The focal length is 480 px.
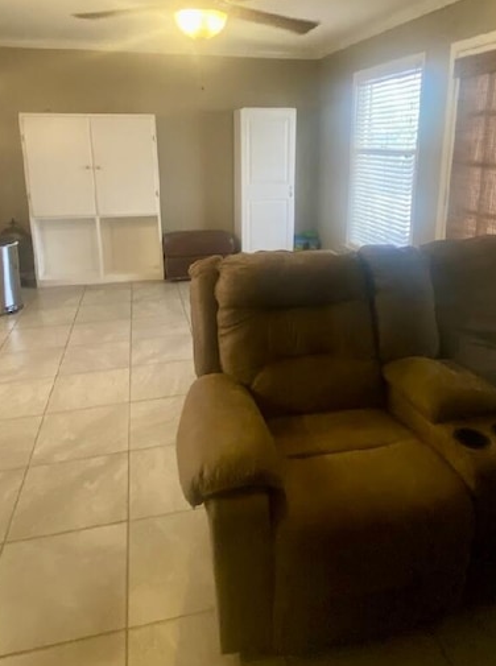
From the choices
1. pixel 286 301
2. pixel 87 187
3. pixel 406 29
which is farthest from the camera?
pixel 87 187

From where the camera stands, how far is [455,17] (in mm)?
2758

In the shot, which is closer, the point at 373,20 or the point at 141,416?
the point at 141,416

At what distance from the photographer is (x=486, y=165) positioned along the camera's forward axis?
278cm

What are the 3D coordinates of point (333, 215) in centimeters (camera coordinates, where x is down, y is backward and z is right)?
(-133, -513, 95)

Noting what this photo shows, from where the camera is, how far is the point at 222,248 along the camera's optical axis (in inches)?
198

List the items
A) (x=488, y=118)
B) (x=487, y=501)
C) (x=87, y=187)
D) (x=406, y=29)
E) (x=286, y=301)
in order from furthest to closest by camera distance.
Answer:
(x=87, y=187), (x=406, y=29), (x=488, y=118), (x=286, y=301), (x=487, y=501)

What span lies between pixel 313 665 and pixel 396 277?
50.4 inches

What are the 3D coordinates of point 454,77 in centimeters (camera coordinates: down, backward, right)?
(-170, -286, 137)

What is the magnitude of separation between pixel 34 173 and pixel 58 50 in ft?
4.14

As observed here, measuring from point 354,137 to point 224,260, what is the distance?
3.16 metres

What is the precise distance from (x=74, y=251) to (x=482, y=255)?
410 cm

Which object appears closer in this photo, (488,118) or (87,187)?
(488,118)

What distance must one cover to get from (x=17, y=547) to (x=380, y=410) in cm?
142

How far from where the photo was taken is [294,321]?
189 cm

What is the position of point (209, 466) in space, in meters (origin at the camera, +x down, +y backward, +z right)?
(0.32, -1.32, -0.10)

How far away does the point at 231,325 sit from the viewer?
1864 millimetres

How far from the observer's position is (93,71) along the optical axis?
14.7ft

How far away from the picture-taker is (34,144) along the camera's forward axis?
170 inches

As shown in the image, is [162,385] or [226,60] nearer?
[162,385]

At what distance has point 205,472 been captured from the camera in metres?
1.31

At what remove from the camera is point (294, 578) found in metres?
1.41

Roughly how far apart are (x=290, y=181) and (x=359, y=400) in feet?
11.6
